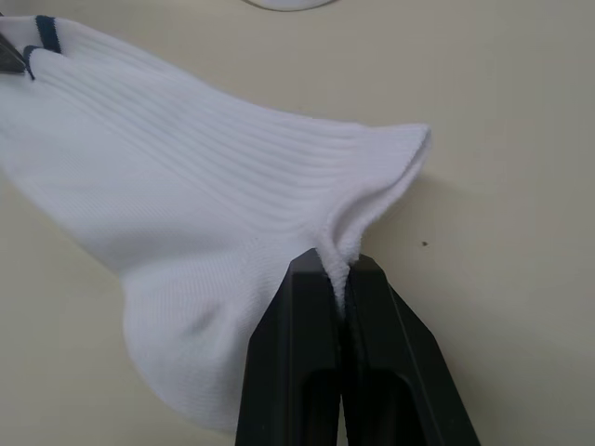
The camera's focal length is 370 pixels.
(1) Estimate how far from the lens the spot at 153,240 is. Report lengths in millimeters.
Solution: 111 mm
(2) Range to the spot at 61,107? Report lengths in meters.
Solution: 0.150 m
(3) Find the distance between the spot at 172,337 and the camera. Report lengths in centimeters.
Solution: 8.6 cm
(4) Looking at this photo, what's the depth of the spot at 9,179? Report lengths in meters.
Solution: 0.134 m
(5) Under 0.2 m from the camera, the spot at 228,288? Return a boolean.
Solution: True
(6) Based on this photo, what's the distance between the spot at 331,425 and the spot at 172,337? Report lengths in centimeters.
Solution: 4.3 cm
